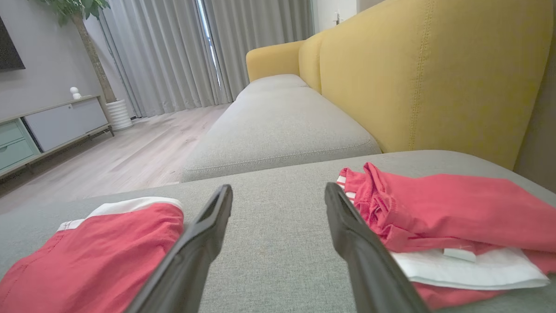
Operator: What is the distance between the camera and the spot at pixel (470, 275)?
Robot: 16.9 cm
Operator: If I'm looking through this camera, how far away is the spot at pixel (381, 260)?
Robot: 6.6 cm
Operator: Range to the TV cabinet at (34, 130)?
Robot: 177.5 cm
Operator: Please tell me the depth of the spot at pixel (231, 95) as seen from the camera.
Robot: 358.0 cm
Operator: Need the farther of the spot at pixel (392, 163) and the spot at pixel (70, 158) from the camera.
Robot: the spot at pixel (70, 158)
Operator: What's the range from the camera to the spot at pixel (37, 64)?
Robot: 216.3 cm
Operator: Compute the depth of the spot at pixel (333, 277) in camera coordinates.
Robot: 19.6 cm
Operator: So how far is the spot at pixel (70, 158) from the TV cabinet at (34, 130)?
Robot: 40.5 cm
